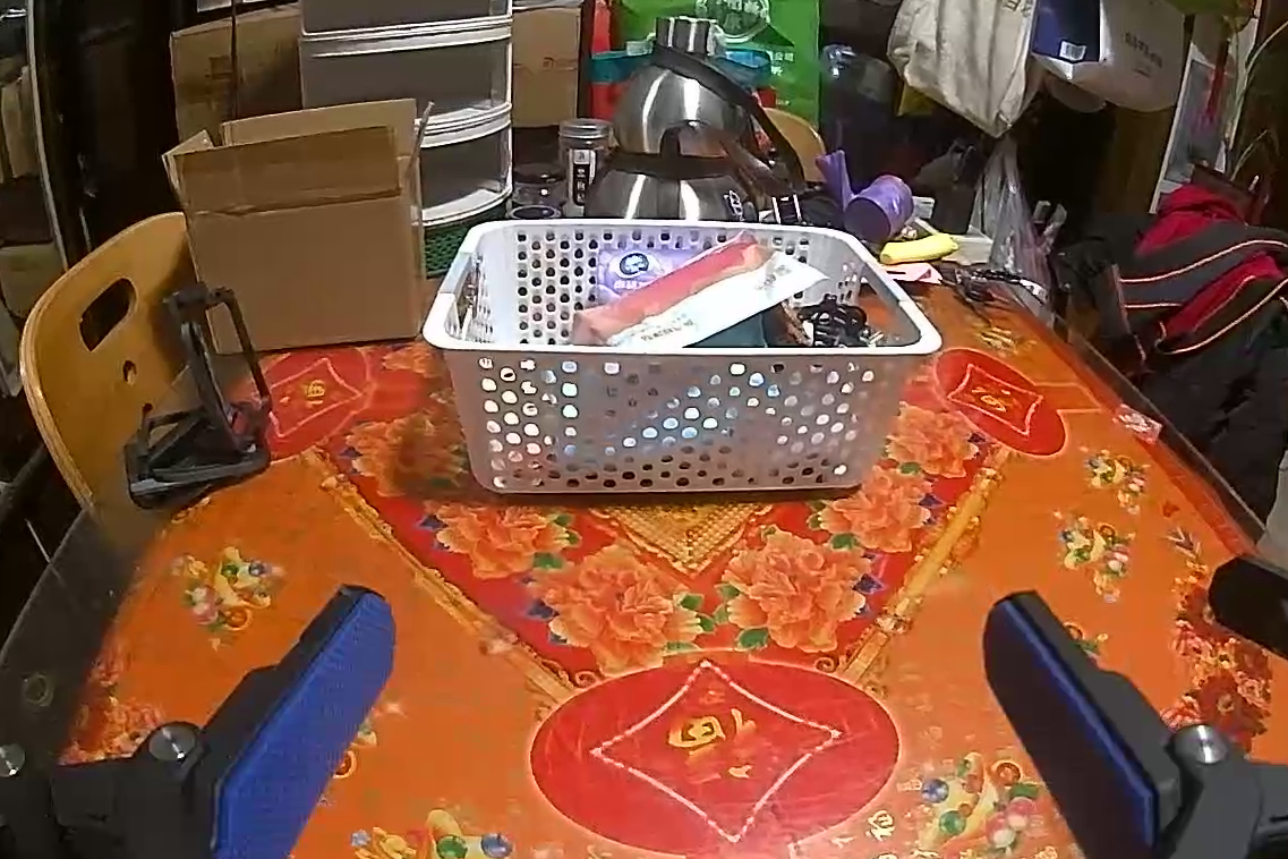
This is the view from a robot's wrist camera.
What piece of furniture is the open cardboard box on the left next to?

A wooden chair

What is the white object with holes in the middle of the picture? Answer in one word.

Basket

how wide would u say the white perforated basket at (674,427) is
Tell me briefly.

Measured across, the white perforated basket at (674,427) comes to 284 millimeters.

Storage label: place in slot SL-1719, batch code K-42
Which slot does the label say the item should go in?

Slot SL-1719

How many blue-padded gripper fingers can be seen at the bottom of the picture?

There are two blue-padded gripper fingers.

